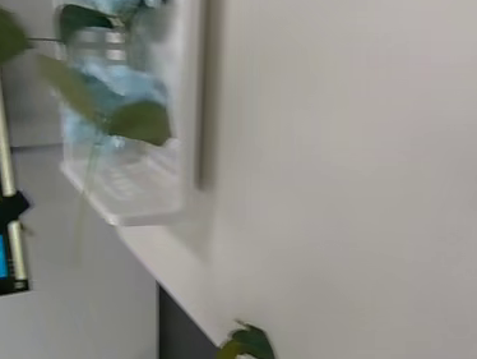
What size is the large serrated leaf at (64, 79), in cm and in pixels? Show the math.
Real span: about 11.3 cm
Opposite edges: (43, 55), (100, 119)
Span in pixels = sqrt((100 - 43)^2 + (119 - 55)^2) = 86 px
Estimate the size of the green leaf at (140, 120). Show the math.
Real span: about 8.1 cm
Opposite edges: (111, 113), (169, 127)
Span in pixels = sqrt((169 - 111)^2 + (127 - 113)^2) = 60 px
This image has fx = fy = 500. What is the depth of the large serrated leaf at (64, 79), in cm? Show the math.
Distance = focal length * real span / span in pixels = 500 * 11.3 / 86 = 65.7 cm
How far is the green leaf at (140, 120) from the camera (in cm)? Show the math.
Distance = focal length * real span / span in pixels = 500 * 8.1 / 60 = 67.5 cm
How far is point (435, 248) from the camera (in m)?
0.360
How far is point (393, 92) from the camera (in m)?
0.370
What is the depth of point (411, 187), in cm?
37.0
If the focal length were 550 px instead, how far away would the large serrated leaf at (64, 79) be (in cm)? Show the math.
Distance = focal length * real span / span in pixels = 550 * 11.3 / 86 = 72.3 cm
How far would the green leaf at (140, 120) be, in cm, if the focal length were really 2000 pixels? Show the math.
Distance = focal length * real span / span in pixels = 2000 * 8.1 / 60 = 270.0 cm
